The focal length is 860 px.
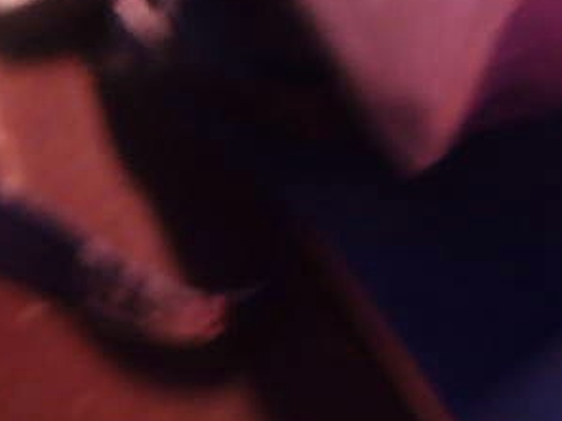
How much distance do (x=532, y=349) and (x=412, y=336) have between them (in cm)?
2.1

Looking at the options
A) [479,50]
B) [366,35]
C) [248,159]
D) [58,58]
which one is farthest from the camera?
[58,58]

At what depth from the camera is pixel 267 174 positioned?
0.162m

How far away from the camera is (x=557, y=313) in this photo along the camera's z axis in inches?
5.91

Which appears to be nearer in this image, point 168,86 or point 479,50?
point 479,50

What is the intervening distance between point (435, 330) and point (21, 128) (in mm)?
89

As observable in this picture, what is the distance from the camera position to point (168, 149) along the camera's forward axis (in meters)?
0.174

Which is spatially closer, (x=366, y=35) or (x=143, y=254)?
(x=366, y=35)

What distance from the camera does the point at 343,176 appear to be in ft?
0.530

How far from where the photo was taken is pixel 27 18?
0.185 m

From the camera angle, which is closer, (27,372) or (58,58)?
(27,372)

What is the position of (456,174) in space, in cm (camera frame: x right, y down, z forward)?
(3.3, -0.7, 16.2)

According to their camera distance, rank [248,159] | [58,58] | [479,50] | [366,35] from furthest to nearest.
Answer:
[58,58] → [248,159] → [366,35] → [479,50]

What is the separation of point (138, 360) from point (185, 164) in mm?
40

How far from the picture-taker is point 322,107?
163 millimetres

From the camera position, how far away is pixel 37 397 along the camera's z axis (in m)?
0.149

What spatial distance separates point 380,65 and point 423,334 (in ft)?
0.152

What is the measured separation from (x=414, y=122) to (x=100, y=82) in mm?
72

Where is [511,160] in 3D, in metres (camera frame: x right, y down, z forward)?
(0.044, -0.010, 0.163)

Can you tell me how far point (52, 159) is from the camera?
17.4cm

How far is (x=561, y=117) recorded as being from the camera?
16.7 centimetres

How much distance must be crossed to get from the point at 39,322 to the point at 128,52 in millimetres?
55

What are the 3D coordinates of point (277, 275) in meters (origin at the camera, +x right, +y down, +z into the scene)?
(-0.001, 0.012, 0.159)
